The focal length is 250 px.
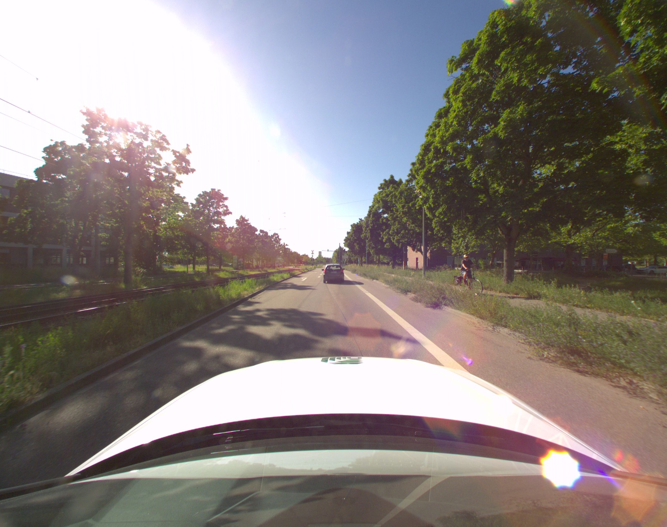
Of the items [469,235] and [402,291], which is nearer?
[402,291]

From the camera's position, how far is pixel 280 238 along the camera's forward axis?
6436 cm

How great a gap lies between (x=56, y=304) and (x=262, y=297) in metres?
8.69

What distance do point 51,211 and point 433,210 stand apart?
36432 mm

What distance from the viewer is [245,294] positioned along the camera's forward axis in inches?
461

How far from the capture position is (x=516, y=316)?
15.8 ft

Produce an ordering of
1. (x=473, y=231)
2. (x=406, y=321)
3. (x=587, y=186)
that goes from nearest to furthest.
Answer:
(x=406, y=321) < (x=587, y=186) < (x=473, y=231)

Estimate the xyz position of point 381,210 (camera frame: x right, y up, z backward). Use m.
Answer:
(6.14, 7.16, -35.35)

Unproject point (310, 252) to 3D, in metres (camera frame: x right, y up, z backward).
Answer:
(-8.43, 2.87, -76.89)

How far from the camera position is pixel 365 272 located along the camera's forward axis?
25.2m

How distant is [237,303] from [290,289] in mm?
5174

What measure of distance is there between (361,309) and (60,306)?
42.6 ft

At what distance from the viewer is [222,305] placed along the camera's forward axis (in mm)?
8564

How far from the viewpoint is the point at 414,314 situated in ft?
24.0

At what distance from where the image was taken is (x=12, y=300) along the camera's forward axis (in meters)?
10.6

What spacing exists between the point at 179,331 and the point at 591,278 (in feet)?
92.1

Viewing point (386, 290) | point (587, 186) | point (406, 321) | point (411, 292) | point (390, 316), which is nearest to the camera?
point (406, 321)

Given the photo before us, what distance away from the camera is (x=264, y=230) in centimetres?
5252

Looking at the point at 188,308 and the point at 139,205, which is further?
the point at 139,205

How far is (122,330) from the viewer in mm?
4747

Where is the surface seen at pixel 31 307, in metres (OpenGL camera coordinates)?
(-12.14, -1.78, -9.87)

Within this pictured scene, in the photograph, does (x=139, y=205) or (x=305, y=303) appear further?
(x=139, y=205)

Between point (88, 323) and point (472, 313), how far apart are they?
8.88 m
